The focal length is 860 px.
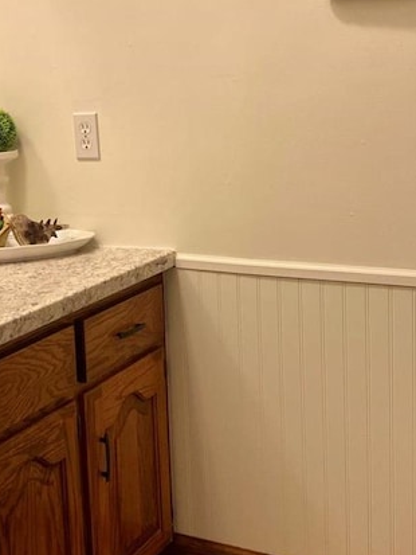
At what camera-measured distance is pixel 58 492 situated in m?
1.77

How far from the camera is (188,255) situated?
6.85 ft

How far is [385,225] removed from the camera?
185cm

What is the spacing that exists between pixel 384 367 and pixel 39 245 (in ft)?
2.75

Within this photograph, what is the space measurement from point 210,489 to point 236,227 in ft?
2.19

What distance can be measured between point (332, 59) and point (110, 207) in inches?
26.7

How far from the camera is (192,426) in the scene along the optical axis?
2.17 meters

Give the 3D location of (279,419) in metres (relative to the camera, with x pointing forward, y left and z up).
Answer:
(2.06, -0.17, -0.33)

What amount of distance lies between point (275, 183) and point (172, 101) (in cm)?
32

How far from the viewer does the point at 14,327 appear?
156cm

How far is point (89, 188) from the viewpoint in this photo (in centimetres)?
217

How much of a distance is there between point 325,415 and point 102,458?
0.51 meters

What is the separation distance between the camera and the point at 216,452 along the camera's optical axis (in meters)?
2.16

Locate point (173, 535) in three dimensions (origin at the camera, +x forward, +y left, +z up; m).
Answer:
(2.27, 0.09, -0.66)

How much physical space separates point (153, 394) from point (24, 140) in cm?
74

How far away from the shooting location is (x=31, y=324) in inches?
63.6

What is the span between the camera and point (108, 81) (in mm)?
2083

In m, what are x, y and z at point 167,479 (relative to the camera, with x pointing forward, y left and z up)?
(2.20, 0.10, -0.50)
